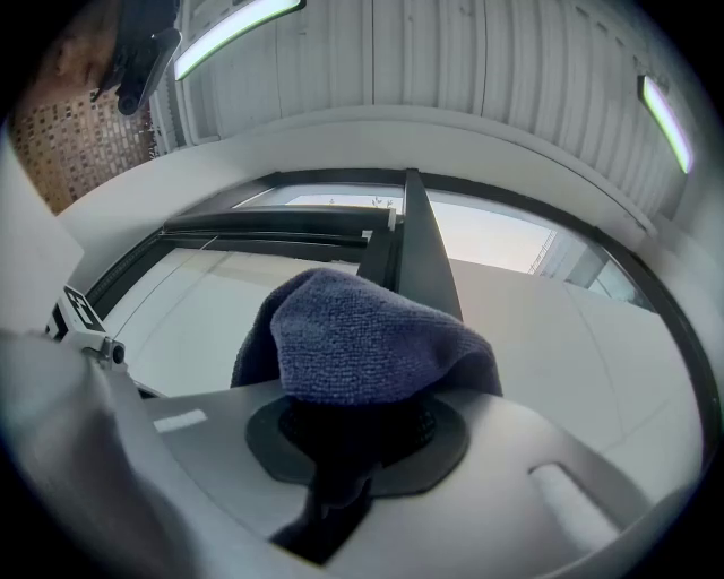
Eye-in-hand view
Compute the norm of the vector from the cloth at (x=363, y=338) to the surface at (x=499, y=191). Measure in cm. No need to be exact.

Approximately 133 cm

Please tell me whether the surface at (x=388, y=240) or the cloth at (x=363, y=338) is farther from the camera.

The surface at (x=388, y=240)

I'd like to know how much farther the surface at (x=283, y=170) is than the surface at (x=499, y=191) from where the camera is. Measure in cm. No need to be exact.

Approximately 20 cm

What's the range from the camera to the surface at (x=267, y=245)? Measure in cm. No need to be exact.

Approximately 35 cm

camera to the surface at (x=343, y=171) distance pls
Measure in cm. No need to be exact.

Approximately 99 cm

the surface at (x=309, y=184) further from lens than the surface at (x=225, y=180)

Yep

